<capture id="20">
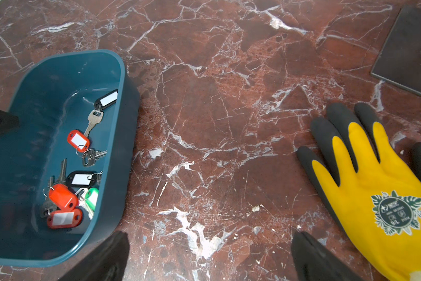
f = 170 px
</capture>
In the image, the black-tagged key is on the left.
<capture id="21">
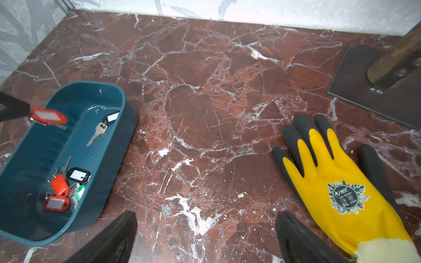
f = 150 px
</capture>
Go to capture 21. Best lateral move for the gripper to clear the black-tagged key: right.
